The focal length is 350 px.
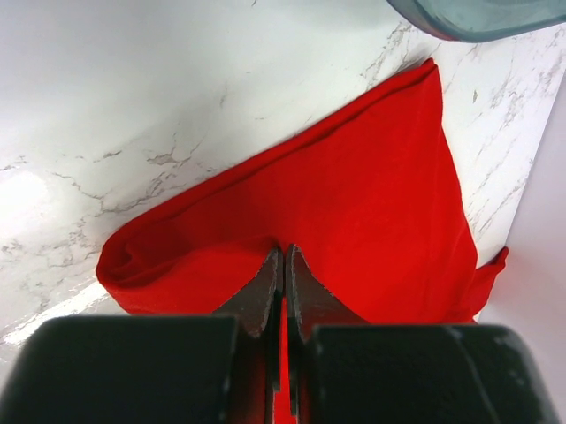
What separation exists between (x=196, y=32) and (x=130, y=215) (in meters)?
0.087

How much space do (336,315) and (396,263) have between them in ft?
0.942

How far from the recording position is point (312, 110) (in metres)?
0.197

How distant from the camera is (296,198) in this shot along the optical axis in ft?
0.720

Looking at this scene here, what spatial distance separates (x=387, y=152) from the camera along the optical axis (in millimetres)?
248

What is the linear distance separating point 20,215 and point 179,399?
0.475 feet

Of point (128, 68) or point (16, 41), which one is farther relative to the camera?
point (128, 68)

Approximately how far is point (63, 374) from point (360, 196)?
238mm

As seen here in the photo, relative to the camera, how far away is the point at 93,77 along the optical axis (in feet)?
0.421

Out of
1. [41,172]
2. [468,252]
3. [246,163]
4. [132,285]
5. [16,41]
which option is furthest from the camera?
[468,252]

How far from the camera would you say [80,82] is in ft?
0.416

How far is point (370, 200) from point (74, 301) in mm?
201

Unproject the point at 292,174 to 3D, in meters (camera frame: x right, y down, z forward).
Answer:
(0.002, -0.023, 0.207)

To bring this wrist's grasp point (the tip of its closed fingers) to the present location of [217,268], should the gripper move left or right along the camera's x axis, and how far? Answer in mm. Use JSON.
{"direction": "left", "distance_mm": 37}

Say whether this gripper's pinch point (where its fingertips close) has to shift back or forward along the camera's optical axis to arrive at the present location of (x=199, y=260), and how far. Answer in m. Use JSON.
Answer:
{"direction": "forward", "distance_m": 0.032}

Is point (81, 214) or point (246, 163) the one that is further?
point (246, 163)

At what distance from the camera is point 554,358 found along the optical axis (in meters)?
0.606

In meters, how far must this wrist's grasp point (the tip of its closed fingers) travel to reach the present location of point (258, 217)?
0.063

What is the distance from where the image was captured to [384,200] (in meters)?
0.276

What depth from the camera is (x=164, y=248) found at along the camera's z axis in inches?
6.89

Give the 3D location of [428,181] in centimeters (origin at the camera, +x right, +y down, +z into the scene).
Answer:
(12.0, -2.7, 29.6)

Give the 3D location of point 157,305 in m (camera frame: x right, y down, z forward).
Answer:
(-0.067, 0.048, 0.179)

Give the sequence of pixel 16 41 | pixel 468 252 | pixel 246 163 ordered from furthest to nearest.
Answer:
1. pixel 468 252
2. pixel 246 163
3. pixel 16 41

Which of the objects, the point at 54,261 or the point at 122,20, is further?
the point at 54,261

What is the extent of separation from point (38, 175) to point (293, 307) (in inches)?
4.53

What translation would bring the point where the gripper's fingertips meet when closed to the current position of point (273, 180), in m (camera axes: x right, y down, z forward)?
(-0.007, -0.038, 0.052)

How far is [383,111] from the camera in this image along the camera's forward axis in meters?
0.224
